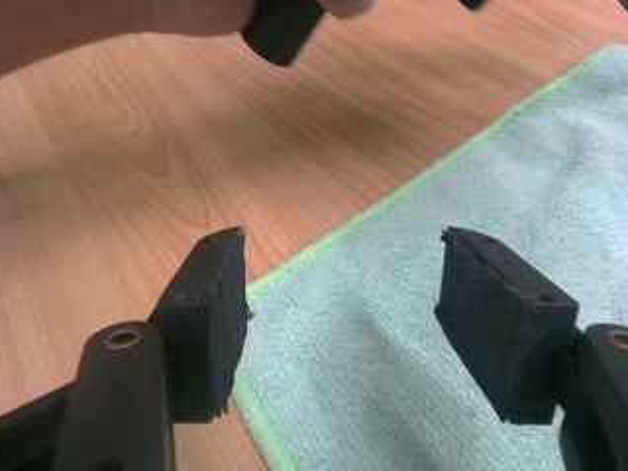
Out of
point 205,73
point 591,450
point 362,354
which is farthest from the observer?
point 205,73

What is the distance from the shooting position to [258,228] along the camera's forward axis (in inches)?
6.70

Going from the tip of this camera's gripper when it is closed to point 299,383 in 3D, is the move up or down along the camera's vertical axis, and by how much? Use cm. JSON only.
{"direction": "down", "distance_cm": 3.9}

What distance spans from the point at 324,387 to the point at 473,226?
0.272 ft

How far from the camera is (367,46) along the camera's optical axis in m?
0.246

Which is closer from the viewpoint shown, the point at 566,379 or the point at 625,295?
the point at 566,379

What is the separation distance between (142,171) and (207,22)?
0.078 m

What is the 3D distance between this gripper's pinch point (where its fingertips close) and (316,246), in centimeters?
5.1

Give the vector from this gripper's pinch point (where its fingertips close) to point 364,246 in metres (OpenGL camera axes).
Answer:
(0.012, 0.002, -0.049)

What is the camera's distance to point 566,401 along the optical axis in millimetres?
67

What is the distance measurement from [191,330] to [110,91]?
0.710 feet

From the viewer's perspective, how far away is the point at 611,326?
0.067 meters

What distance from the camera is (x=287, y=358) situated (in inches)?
5.38

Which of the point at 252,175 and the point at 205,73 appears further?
the point at 205,73

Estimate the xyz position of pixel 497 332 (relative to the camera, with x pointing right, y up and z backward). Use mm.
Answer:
(33, -18, -77)

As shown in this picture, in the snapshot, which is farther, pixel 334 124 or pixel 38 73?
pixel 38 73

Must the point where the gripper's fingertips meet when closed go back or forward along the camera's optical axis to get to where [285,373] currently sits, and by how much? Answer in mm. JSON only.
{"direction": "forward", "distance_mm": 21}

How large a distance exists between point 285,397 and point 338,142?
0.382ft

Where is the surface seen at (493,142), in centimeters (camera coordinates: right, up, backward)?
(8.0, 4.2, -19.0)

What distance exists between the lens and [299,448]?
0.120 m

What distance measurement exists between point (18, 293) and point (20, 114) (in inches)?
4.90

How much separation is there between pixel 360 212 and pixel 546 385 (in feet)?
0.352

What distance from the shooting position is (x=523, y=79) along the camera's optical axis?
0.216m

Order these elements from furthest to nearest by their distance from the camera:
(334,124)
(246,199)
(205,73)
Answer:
(205,73), (334,124), (246,199)

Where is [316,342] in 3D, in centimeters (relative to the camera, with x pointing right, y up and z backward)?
(0.1, -3.5, -13.9)

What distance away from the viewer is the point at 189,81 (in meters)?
0.238

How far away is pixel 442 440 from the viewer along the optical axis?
0.119 m
